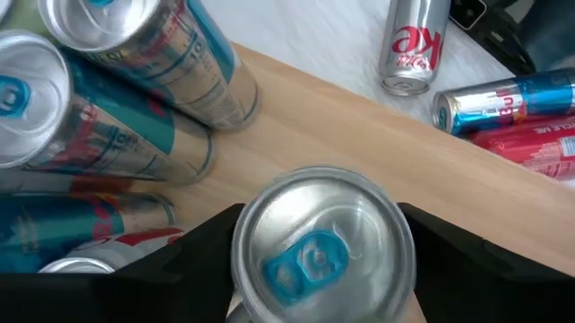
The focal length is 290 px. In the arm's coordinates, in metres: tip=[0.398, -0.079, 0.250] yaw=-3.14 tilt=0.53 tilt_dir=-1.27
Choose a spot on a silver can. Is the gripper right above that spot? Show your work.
Silver can: pixel (418, 17)
Going straight down, the gripper lands at: (316, 215)
Offset right in the image ≈ 0.095 m
Offset up in the image ≈ 0.203 m
Image right, in the arm's axes = (cos(yaw), sin(yaw)) = (cos(-3.14), sin(-3.14)) = (-1.000, -0.002)
Image up, in the arm's axes = (-sin(yaw), cos(yaw)) = (0.002, -1.000)
Move = offset right · image right + offset up · image up = 0.095 · (-1.000, -0.002) + 0.203 · (0.002, -1.000) = (-0.095, -0.203) m
Target = tip + move = (0.398, -0.079) + (-0.095, -0.203) = (0.303, -0.282) m
Length of the move = √((-0.095)² + (-0.203)²) = 0.224 m
Lined up (within 0.02 m)? 0.224 ≥ 0.02, so no
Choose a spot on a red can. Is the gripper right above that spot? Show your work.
Red can: pixel (535, 144)
Going straight down, the gripper lands at: (316, 215)
Offset right in the image ≈ 0.193 m
Offset up in the image ≈ 0.062 m
Image right, in the arm's axes = (cos(yaw), sin(yaw)) = (cos(-3.14), sin(-3.14)) = (-1.000, -0.002)
Image up, in the arm's axes = (-sin(yaw), cos(yaw)) = (0.002, -1.000)
Move = offset right · image right + offset up · image up = 0.193 · (-1.000, -0.002) + 0.062 · (0.002, -1.000) = (-0.193, -0.062) m
Target = tip + move = (0.398, -0.079) + (-0.193, -0.062) = (0.205, -0.141) m
Length of the move = √((-0.193)² + (-0.062)²) = 0.203 m
Lined up (within 0.02 m)? 0.203 ≥ 0.02, so no
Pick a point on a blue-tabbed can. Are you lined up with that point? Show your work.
Blue-tabbed can: pixel (496, 104)
Going straight down, the gripper lands at: (316, 215)
Offset right in the image ≈ 0.169 m
Offset up in the image ≈ 0.108 m
Image right, in the arm's axes = (cos(yaw), sin(yaw)) = (cos(-3.14), sin(-3.14)) = (-1.000, -0.002)
Image up, in the arm's axes = (-sin(yaw), cos(yaw)) = (0.002, -1.000)
Move = offset right · image right + offset up · image up = 0.169 · (-1.000, -0.002) + 0.108 · (0.002, -1.000) = (-0.169, -0.108) m
Target = tip + move = (0.398, -0.079) + (-0.169, -0.108) = (0.229, -0.187) m
Length of the move = √((-0.169)² + (-0.108)²) = 0.201 m
Lined up (within 0.02 m)? 0.201 ≥ 0.02, so no
